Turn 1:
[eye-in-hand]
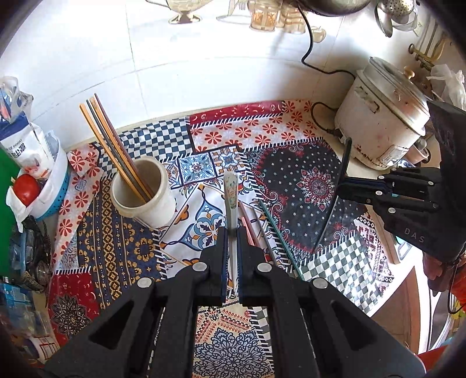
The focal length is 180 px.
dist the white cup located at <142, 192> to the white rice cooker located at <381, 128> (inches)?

~20.3 inches

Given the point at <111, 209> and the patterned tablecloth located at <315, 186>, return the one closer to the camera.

the point at <111, 209>

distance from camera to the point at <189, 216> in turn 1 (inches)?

~12.0 inches

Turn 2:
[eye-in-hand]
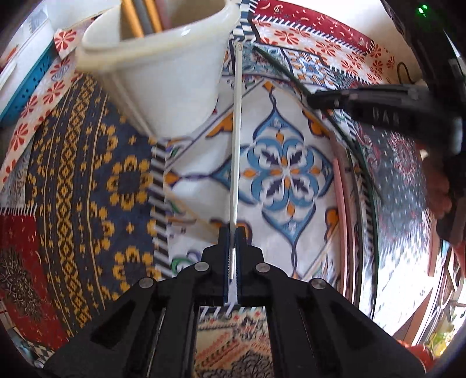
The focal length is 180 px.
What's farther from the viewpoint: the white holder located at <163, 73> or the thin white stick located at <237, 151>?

the thin white stick

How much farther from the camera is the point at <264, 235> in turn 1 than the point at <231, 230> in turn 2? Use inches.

6.8 inches

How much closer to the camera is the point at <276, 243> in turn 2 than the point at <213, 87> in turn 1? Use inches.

8.1 inches

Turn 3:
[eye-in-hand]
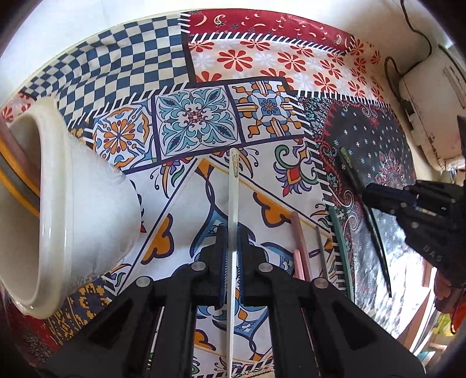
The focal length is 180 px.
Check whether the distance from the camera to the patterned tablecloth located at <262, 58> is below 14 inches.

yes

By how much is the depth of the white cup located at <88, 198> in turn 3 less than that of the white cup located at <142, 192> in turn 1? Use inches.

8.1 inches

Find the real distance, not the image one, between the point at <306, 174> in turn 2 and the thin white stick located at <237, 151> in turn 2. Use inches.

~2.6 inches

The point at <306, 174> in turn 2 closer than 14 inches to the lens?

yes

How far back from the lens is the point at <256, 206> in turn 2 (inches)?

~5.6 inches

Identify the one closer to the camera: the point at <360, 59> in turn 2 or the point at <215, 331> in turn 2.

the point at <215, 331> in turn 2

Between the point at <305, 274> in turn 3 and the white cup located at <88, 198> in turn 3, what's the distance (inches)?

~6.2 inches

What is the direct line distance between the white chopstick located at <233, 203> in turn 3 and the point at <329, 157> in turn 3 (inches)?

~4.2 inches

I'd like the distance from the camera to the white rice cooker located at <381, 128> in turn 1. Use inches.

~11.7 inches

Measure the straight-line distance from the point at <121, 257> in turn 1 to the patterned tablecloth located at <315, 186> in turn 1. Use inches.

~16.3 inches

